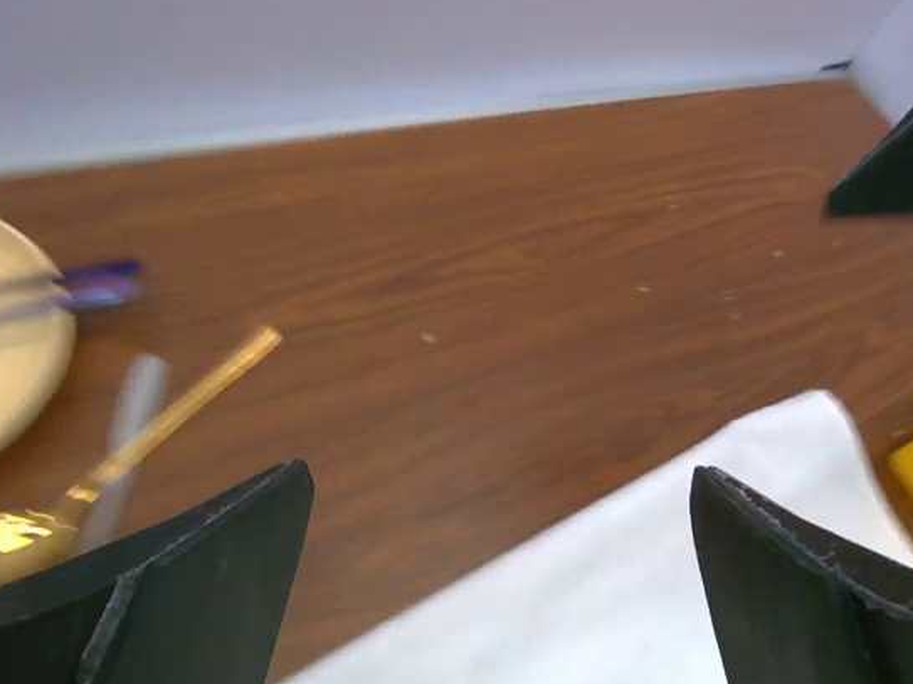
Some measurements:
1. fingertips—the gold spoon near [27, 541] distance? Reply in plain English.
The gold spoon near [27, 541] sits 28.7 centimeters from the gripper's fingertips.
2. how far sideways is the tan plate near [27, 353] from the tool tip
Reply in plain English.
Relative to the jaws, the side-to-side position of the tan plate near [27, 353] is 26.1 centimeters left.
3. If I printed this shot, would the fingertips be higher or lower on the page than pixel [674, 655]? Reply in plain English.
The fingertips are higher in the shot.
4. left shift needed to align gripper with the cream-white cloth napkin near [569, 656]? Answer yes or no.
no
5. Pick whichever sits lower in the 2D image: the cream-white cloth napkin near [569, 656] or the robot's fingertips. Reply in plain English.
The cream-white cloth napkin near [569, 656] is lower in the 2D image.
